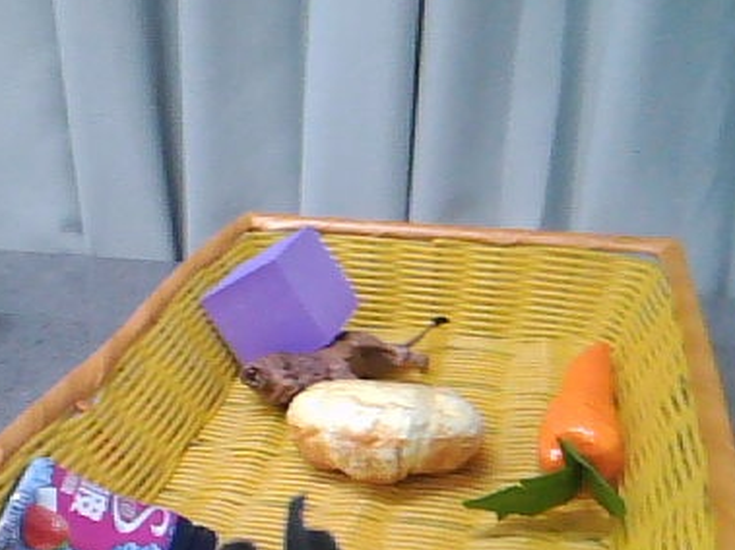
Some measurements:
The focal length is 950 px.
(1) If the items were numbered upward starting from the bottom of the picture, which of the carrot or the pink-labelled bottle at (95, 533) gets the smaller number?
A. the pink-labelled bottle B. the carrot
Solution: A
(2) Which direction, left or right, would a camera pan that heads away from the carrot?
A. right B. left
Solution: B
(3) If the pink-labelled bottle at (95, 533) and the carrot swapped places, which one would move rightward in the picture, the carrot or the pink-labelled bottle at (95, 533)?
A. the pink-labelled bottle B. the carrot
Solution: A
